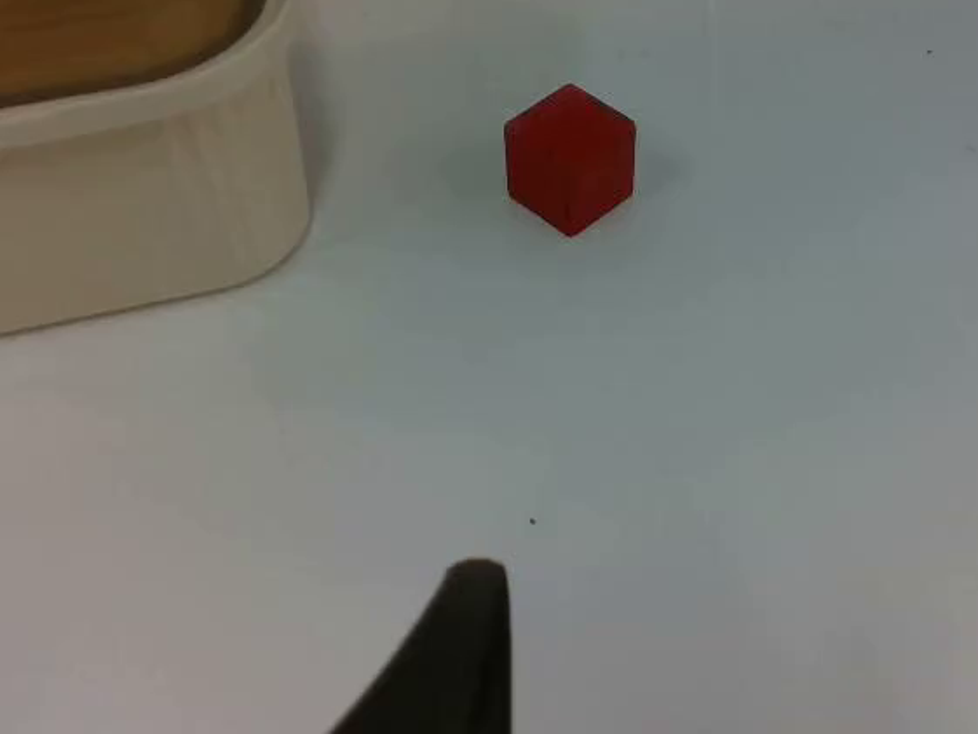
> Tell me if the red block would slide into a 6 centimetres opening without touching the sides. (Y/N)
N
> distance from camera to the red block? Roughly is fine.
roughly 52 centimetres
